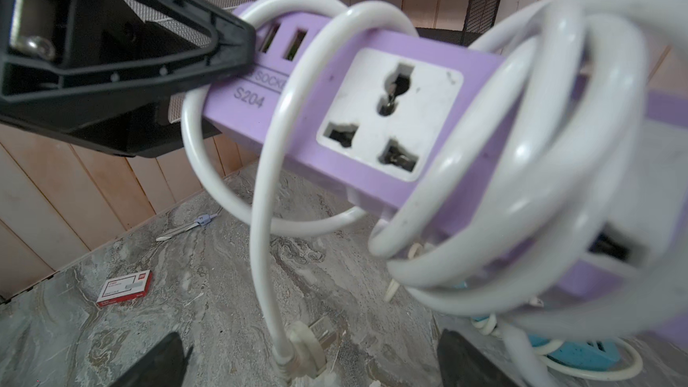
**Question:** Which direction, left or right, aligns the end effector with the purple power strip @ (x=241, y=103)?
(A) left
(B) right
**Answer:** A

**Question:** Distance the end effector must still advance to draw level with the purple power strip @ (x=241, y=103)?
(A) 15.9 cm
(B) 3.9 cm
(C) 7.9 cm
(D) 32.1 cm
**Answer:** B

